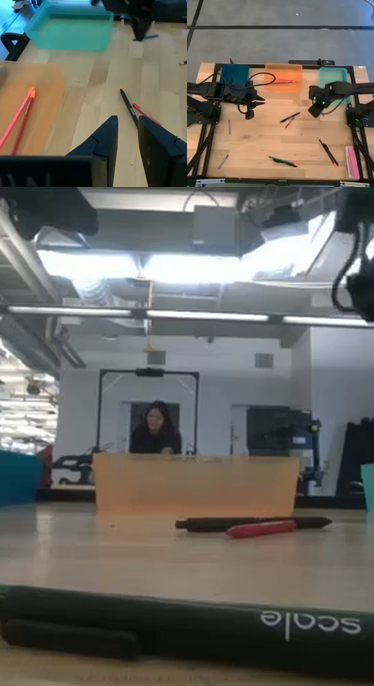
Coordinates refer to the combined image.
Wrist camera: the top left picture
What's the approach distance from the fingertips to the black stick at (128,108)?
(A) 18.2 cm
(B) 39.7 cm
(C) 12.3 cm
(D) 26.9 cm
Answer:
D
